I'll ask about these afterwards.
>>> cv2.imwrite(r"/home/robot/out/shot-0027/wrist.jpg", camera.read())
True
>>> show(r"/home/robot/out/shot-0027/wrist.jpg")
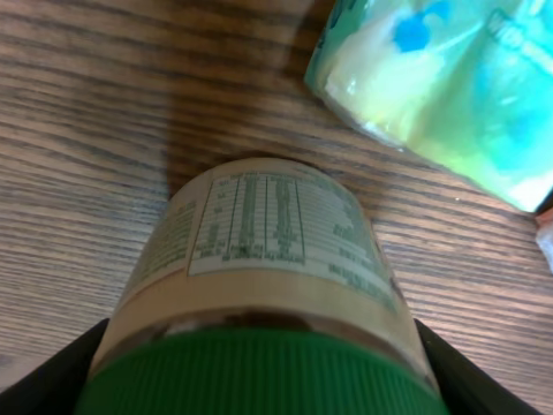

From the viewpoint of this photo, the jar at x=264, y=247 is 6.7 cm away.
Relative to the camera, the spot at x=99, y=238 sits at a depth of 11.8 cm.
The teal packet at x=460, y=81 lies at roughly 6.6 cm from the camera.
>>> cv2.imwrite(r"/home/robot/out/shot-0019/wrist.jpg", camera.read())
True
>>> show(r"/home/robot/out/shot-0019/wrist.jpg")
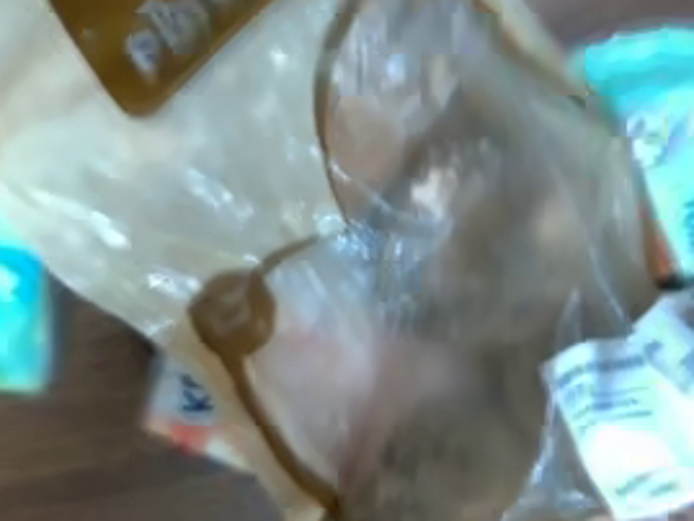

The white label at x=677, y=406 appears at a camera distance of 18.2 cm.
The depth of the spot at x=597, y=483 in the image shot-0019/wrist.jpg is 18.3 cm.
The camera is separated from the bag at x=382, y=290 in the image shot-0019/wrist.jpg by 20.5 cm.
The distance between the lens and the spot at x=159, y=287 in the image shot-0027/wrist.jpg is 6.3 cm.
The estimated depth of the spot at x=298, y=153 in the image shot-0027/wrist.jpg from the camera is 10.3 cm.
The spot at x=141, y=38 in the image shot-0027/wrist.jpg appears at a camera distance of 8.8 cm.
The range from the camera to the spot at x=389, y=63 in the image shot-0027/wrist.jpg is 6.6 cm.
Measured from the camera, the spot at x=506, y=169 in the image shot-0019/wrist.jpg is 19.7 cm away.
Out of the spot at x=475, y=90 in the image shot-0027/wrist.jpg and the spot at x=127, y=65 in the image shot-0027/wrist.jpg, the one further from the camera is the spot at x=127, y=65 in the image shot-0027/wrist.jpg.
